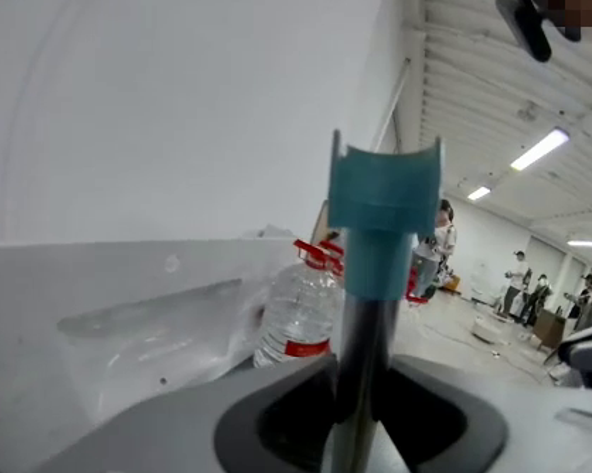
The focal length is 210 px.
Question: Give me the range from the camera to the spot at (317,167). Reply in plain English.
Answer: I'd estimate 45.6 inches.

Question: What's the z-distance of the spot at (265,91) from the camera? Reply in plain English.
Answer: Roughly 26.4 inches from the viewpoint.

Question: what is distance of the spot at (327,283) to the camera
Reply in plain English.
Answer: It's about 25.6 inches away.

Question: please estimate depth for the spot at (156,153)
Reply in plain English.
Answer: 19.3 inches, roughly.

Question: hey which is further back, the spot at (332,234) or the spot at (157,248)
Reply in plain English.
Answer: Farther: the spot at (332,234)

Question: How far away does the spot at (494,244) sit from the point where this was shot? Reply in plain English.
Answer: Roughly 155.4 inches.

